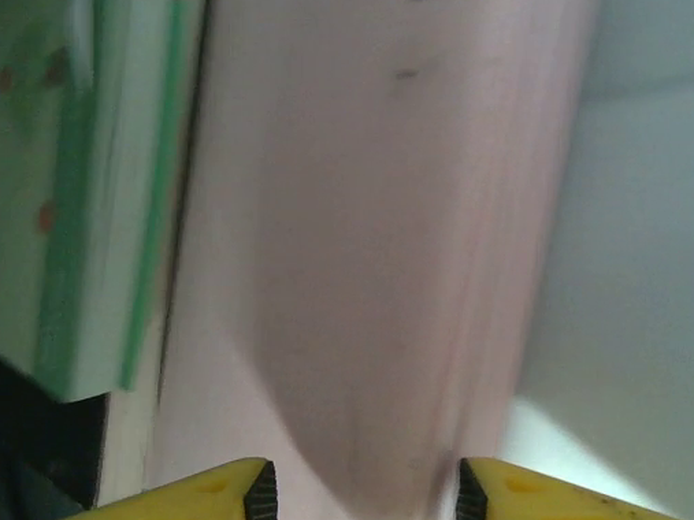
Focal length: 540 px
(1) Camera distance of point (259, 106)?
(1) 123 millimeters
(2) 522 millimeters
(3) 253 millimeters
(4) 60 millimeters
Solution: 1
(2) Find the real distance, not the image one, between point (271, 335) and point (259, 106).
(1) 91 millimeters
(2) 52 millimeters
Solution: 2
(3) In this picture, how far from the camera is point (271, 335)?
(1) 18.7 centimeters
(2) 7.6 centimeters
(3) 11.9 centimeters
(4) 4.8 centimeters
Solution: 3
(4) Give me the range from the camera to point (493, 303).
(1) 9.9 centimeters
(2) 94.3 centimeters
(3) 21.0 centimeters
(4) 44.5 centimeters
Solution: 1
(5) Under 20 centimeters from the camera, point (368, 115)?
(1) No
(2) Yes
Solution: 2
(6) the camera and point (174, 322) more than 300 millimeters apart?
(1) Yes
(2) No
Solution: 2
